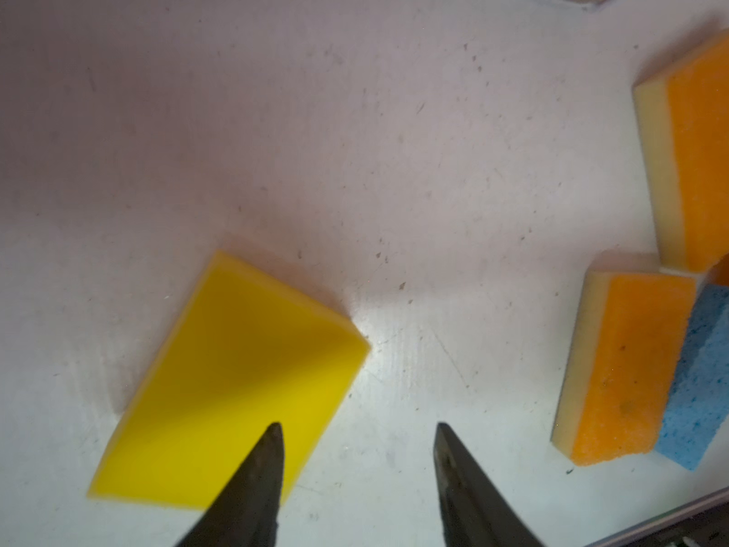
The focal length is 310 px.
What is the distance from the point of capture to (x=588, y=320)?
0.191 m

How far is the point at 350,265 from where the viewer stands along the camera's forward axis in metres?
0.146

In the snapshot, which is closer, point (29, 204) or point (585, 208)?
point (29, 204)

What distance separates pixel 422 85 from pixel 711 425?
32.3 cm

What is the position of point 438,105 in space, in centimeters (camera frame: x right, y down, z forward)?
(3.4, -7.3, 14.1)

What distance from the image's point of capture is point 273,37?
117mm

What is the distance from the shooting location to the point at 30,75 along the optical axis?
99 mm

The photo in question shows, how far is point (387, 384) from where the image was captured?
167mm

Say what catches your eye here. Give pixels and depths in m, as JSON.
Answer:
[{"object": "light blue sponge", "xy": [713, 379], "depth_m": 0.231}, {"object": "bright yellow sponge", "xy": [230, 383], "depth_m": 0.113}]

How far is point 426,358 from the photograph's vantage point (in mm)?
170

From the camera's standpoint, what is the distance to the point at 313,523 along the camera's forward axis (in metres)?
0.171

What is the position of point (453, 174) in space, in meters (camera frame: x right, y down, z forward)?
(0.043, -0.046, 0.151)

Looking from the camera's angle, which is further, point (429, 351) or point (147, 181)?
point (429, 351)

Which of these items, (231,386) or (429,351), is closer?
(231,386)

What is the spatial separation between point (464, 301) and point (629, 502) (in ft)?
0.817

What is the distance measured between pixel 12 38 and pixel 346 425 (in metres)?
0.193

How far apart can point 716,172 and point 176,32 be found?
28.1 centimetres

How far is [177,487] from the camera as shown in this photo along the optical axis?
116 mm
